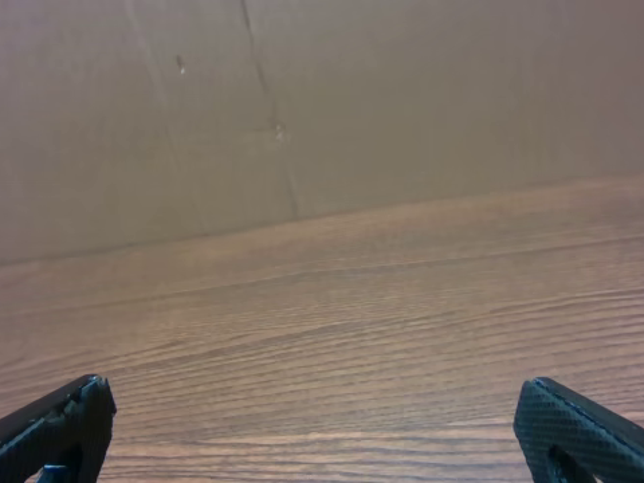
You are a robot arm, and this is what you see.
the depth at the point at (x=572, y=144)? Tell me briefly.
Around 569 mm.

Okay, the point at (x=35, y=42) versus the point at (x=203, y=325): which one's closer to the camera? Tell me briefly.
Should be the point at (x=203, y=325).

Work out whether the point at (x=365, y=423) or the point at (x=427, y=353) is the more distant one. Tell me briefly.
Probably the point at (x=427, y=353).

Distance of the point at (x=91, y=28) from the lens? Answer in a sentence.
I'd estimate 540 mm.

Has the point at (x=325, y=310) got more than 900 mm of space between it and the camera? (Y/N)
N

